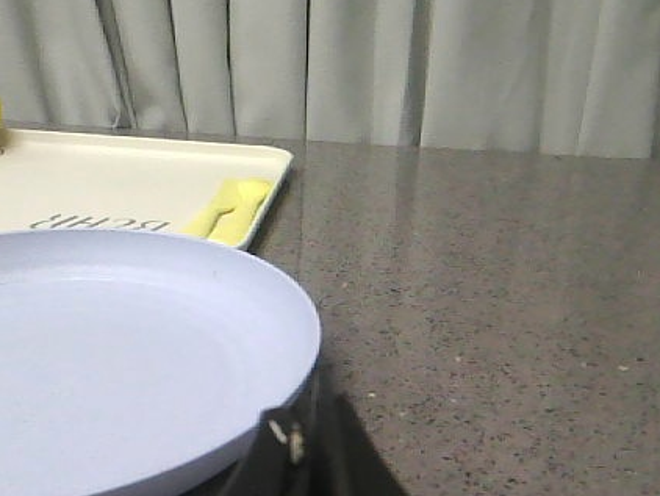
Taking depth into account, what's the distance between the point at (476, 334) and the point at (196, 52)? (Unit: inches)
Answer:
18.6in
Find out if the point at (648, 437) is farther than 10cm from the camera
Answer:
Yes
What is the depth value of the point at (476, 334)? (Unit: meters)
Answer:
0.381m
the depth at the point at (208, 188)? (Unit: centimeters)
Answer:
58.2cm
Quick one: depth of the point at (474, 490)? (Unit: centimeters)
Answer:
26.8cm
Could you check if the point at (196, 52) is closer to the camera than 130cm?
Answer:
Yes
